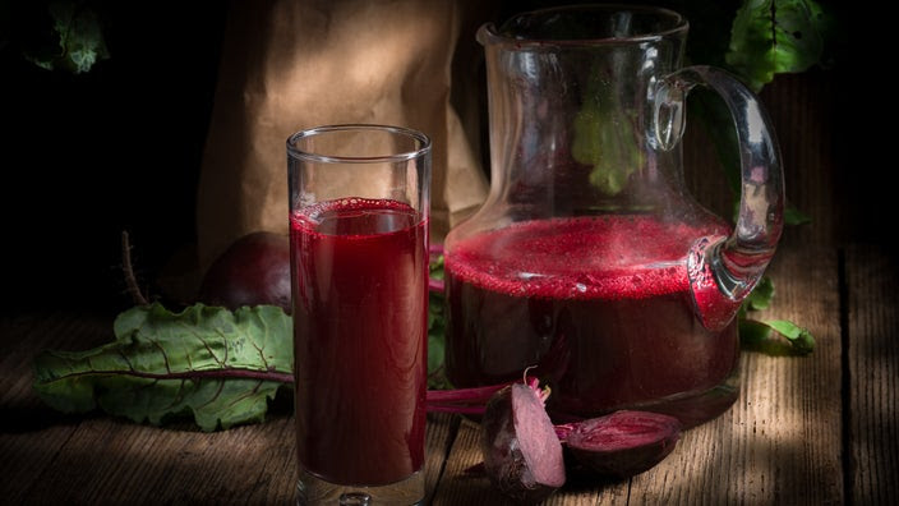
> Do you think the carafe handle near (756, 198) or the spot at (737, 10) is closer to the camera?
The carafe handle near (756, 198).
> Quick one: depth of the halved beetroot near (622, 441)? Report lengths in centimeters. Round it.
92 centimeters.
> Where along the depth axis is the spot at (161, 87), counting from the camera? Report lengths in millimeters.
1275 millimeters.
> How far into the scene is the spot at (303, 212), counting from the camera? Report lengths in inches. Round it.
34 inches.
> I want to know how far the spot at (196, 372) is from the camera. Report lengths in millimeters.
991 millimeters.
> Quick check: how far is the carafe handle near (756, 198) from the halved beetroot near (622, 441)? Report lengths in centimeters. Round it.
13 centimeters.
